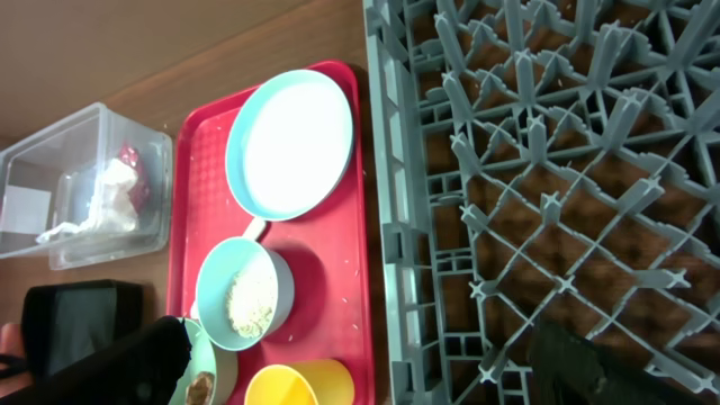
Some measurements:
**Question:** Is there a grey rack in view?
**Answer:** Yes

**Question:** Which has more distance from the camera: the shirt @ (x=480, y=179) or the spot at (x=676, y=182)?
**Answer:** I can't see the shirt here.

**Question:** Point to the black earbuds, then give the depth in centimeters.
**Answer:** This photo doesn't show any black earbuds.

